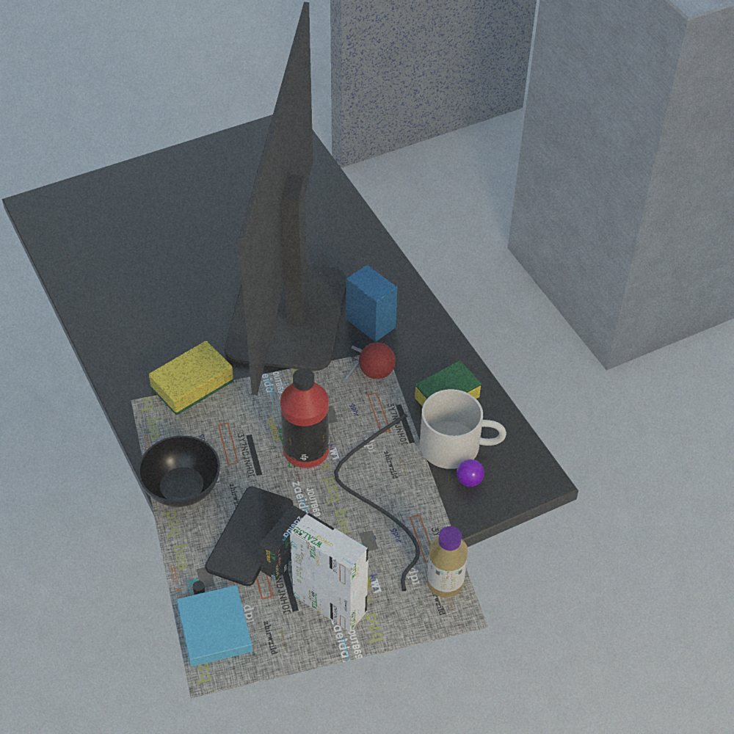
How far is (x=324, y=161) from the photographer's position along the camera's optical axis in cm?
242.0

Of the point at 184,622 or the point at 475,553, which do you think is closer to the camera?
the point at 184,622

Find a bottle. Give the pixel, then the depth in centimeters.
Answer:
[447,563], 178.1 centimeters

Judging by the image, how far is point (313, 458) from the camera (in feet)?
6.449

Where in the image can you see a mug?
(453, 429)

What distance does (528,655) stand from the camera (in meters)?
2.772

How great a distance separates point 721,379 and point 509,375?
1.674 feet

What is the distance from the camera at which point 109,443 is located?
10.190 feet

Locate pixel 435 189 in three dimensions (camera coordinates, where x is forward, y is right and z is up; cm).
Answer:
(367.4, 18.7, 48.5)

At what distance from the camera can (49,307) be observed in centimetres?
337.7

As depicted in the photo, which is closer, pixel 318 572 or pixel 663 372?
pixel 318 572

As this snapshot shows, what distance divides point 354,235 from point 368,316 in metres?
0.235

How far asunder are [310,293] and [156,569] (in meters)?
0.962

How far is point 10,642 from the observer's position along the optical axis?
2.776m

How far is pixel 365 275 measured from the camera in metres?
2.107

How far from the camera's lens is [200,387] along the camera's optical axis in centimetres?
203.4

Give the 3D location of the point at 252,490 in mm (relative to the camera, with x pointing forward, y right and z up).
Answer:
(1944, -166, -178)

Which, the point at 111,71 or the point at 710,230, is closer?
the point at 710,230

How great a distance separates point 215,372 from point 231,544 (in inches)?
11.60
